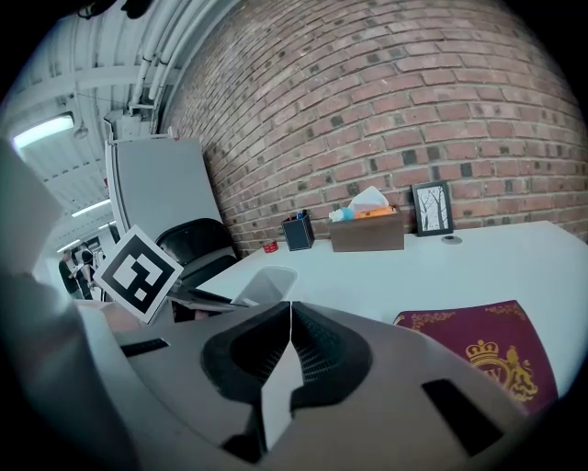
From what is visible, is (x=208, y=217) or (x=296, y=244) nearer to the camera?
(x=296, y=244)

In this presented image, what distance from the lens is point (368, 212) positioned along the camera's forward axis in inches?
14.12

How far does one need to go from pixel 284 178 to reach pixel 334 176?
21.3 centimetres

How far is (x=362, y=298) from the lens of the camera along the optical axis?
215 millimetres

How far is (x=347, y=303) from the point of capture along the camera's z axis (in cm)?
21.7

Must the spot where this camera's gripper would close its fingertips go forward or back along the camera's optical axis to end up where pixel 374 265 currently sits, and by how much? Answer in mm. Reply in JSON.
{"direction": "forward", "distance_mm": 183}

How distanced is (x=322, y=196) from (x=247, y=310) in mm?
475

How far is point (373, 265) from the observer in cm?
29.1

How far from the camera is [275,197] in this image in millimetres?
620

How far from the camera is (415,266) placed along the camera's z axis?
9.09 inches

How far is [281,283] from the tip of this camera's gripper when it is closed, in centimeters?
12.2

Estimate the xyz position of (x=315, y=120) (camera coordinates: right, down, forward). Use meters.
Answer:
(0.075, -0.392, 0.404)

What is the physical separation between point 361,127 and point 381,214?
27.8 centimetres

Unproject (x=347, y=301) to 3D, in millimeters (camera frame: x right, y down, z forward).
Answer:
(95, 121, 221)

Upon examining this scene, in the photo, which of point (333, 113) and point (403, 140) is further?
point (333, 113)

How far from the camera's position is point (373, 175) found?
1.255 ft

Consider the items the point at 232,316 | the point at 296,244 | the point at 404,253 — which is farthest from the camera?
the point at 296,244

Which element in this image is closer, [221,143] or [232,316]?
[232,316]

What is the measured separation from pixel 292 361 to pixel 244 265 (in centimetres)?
42.4

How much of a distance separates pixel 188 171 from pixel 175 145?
0.592 ft

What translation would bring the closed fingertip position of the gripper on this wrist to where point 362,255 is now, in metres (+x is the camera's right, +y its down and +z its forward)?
(0.190, 0.008, 0.241)

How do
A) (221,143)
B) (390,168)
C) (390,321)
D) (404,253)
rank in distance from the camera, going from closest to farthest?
(390,321)
(404,253)
(390,168)
(221,143)

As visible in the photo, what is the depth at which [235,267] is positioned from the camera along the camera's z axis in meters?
0.53

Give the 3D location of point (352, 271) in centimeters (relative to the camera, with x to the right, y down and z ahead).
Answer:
(13.3, 9.0, 29.8)

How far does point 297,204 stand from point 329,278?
1.160 feet

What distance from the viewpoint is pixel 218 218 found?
78.7 centimetres

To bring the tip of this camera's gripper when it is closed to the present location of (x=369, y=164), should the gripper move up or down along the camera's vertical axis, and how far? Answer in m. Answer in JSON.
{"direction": "up", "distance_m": 0.265}
